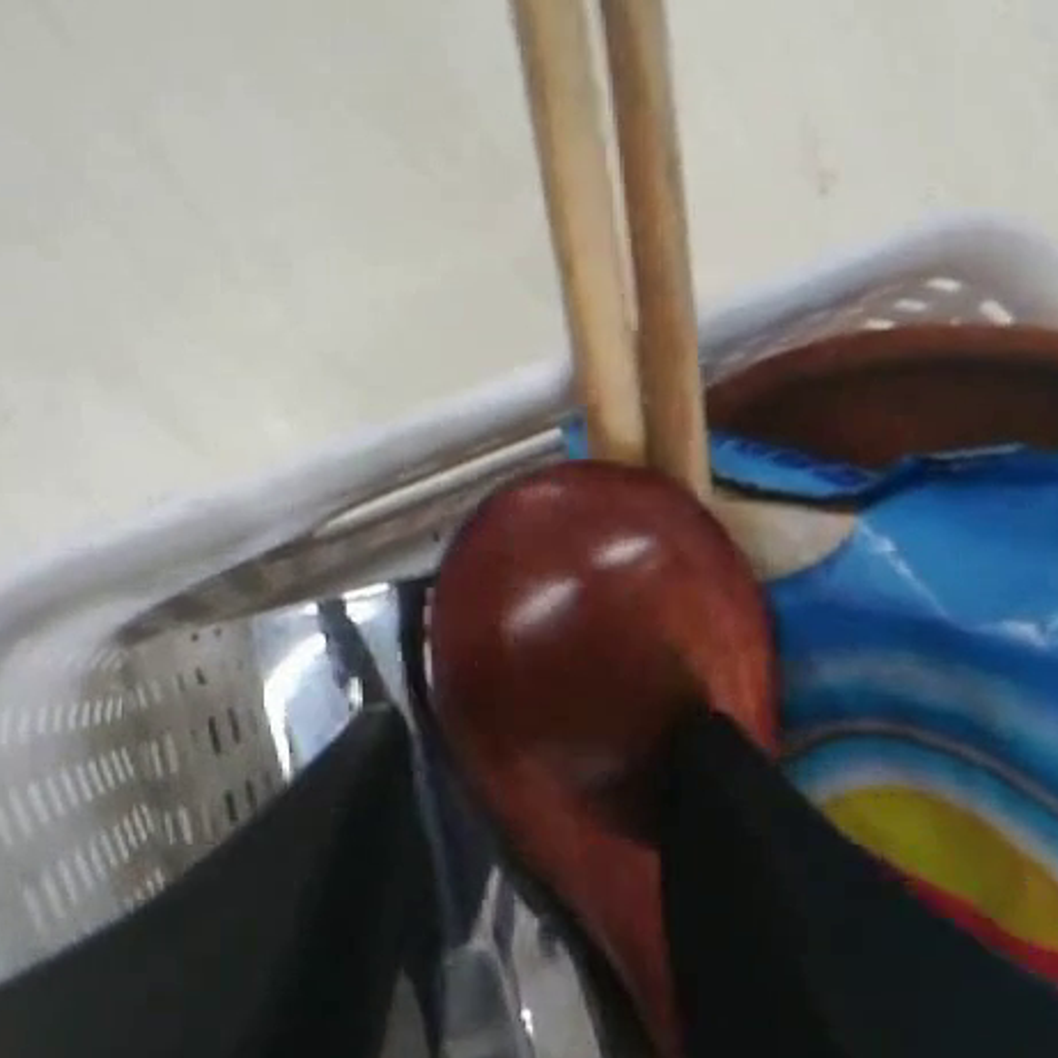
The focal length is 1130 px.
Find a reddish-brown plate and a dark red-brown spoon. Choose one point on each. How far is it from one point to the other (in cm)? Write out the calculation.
Reddish-brown plate: pixel (974, 389), depth ≈ 13.0 cm
Dark red-brown spoon: pixel (597, 646), depth ≈ 11.7 cm
Gap in the image plane ≈ 5.2 cm
Depth gap = 13.0 - 11.7 = 1.3 cm
Total distance = √(gap in the image plane² + depth gap²) = √(5.2² + 1.3²) = 5.4 cm
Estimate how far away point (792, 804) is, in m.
0.10
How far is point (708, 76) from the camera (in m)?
0.24
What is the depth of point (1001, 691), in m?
0.12
